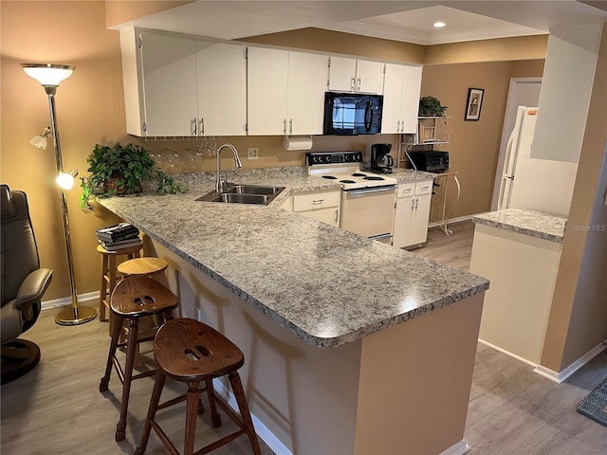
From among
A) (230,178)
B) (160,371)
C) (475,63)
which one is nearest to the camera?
(160,371)

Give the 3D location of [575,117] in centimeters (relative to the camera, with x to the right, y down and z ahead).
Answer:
(163, -66, 262)

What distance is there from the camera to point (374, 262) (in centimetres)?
202

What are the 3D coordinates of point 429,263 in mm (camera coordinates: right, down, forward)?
(577, 168, 2012)

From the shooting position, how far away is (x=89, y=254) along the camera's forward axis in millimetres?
3588

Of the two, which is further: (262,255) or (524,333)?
(524,333)

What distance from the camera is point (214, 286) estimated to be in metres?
2.33

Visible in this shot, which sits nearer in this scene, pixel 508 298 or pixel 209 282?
pixel 209 282

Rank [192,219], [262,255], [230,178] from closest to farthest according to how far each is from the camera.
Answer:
[262,255] → [192,219] → [230,178]

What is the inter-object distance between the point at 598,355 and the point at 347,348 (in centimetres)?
248

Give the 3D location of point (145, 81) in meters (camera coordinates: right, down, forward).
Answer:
(-1.16, -1.07, 3.21)

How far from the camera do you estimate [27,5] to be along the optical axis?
2.97 metres

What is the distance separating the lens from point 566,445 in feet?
7.31

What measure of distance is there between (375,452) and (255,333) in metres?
0.74

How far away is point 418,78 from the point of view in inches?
197

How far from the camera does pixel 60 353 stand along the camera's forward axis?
289 cm

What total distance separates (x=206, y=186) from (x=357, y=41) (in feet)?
7.25

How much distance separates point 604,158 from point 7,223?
3.54 metres

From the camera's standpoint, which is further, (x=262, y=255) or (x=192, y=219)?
(x=192, y=219)

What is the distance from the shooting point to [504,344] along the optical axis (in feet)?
10.3

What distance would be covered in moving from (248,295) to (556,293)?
210 centimetres

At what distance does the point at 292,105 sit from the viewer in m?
4.05

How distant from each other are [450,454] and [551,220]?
1.85 meters
